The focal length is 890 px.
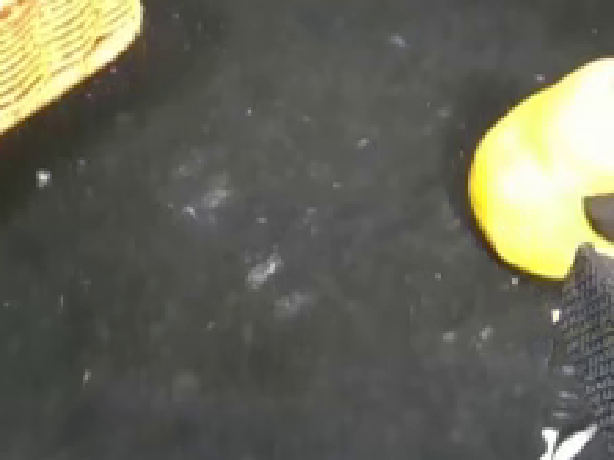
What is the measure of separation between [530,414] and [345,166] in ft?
0.38

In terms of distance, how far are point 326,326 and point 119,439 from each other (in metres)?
0.08

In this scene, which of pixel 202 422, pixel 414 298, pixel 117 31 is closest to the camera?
pixel 202 422

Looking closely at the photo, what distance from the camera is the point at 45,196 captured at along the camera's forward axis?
324 millimetres

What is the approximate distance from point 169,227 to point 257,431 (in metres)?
0.08

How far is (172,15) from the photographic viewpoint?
1.238 feet

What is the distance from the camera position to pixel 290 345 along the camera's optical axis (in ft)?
1.03

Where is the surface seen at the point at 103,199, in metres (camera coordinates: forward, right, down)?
(0.328, -0.076, -0.011)

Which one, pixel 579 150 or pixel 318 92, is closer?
pixel 579 150

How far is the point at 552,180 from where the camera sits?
307 millimetres

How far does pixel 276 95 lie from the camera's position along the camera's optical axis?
36.7cm

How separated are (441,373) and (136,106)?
155 millimetres

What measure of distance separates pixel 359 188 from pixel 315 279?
0.04m

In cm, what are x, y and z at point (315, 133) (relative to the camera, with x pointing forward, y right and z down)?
(36.1, 0.2, -3.7)

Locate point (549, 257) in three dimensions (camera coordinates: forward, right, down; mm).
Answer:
(324, 82, 10)

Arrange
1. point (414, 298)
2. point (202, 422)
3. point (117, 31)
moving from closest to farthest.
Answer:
1. point (202, 422)
2. point (414, 298)
3. point (117, 31)

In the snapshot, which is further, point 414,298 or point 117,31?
point 117,31

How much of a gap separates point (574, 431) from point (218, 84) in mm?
186

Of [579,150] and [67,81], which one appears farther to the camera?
[67,81]

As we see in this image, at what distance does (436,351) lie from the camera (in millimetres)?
323

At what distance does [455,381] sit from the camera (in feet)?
1.04

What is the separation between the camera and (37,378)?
11.34 inches

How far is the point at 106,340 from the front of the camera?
0.984ft
